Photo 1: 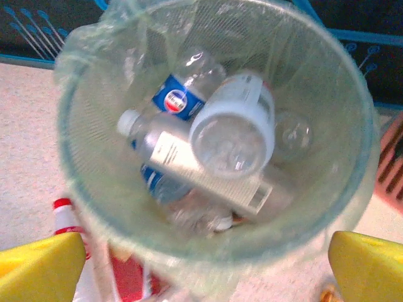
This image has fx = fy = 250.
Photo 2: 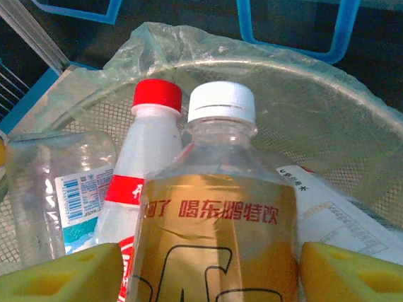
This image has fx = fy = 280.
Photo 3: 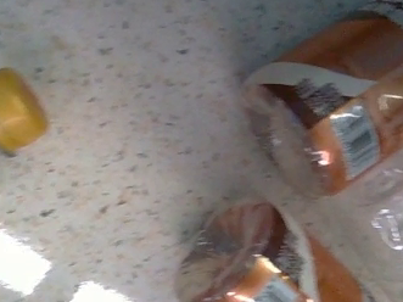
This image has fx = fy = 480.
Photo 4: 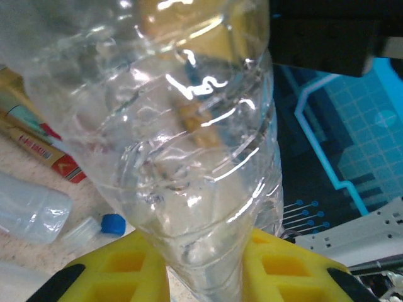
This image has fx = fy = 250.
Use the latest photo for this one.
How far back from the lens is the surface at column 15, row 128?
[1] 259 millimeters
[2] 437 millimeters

1

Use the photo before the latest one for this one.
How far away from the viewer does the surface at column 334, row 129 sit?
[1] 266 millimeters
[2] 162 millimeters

2

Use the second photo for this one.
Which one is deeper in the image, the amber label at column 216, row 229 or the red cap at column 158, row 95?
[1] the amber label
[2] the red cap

2

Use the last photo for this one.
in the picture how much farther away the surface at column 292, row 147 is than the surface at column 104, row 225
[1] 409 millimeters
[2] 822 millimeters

1

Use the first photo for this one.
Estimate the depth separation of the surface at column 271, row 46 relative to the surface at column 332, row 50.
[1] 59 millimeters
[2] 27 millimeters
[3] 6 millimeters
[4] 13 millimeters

1

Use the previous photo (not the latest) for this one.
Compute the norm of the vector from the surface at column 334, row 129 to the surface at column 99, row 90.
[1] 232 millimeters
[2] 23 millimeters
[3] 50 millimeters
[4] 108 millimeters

4

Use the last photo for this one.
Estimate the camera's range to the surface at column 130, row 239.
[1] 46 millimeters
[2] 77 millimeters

2

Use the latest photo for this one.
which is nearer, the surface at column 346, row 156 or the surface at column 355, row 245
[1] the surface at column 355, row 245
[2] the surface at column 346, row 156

1

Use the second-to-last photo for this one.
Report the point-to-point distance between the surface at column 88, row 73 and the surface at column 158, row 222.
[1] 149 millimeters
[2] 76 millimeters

2

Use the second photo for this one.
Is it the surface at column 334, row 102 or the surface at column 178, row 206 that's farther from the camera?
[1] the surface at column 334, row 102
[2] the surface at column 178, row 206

1

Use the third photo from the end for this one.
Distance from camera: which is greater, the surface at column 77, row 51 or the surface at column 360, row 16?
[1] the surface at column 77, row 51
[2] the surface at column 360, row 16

1

